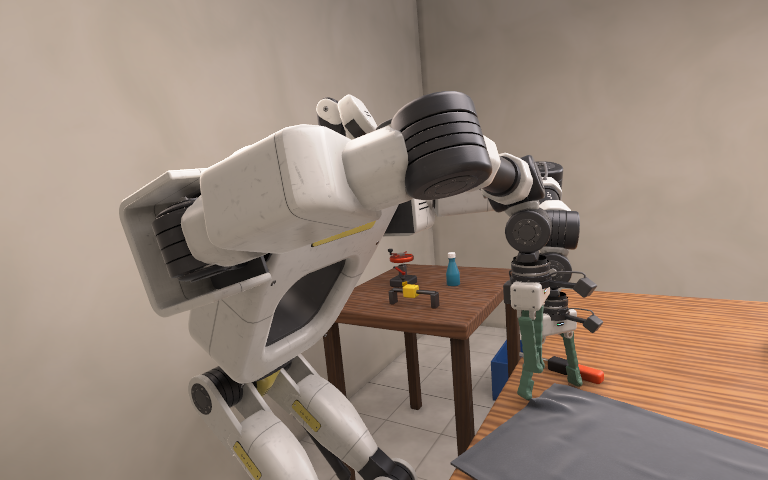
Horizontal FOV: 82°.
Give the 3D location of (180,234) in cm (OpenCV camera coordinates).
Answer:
(-28.0, -0.8, 61.2)

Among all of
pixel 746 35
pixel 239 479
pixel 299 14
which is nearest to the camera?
pixel 239 479

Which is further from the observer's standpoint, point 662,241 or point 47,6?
point 662,241

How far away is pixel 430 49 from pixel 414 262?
1.506 metres

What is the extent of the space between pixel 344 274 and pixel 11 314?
888 millimetres

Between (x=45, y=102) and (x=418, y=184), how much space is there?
1.249 metres

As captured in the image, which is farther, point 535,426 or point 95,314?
point 95,314

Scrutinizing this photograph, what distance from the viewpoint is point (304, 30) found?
212.0cm

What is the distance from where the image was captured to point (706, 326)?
3.916 feet

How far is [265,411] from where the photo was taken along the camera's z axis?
1.030 meters

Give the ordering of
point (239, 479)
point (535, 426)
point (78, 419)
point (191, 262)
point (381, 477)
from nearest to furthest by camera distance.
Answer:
point (191, 262) → point (535, 426) → point (381, 477) → point (78, 419) → point (239, 479)

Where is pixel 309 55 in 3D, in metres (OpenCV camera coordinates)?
(-0.361, -0.894, 2.153)

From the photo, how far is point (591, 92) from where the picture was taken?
2683mm

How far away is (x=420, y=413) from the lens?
7.441 ft

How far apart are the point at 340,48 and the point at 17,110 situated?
5.125ft

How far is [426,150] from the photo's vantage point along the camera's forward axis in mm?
480

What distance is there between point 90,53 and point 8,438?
1084mm

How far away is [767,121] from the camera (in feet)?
7.562

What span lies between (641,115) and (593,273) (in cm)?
99.4

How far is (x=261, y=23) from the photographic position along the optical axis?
188.7 cm

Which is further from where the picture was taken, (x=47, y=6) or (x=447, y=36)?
(x=447, y=36)

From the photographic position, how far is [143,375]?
1464 millimetres

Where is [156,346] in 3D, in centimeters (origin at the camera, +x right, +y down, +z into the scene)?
(-76.8, 36.0, 150.1)
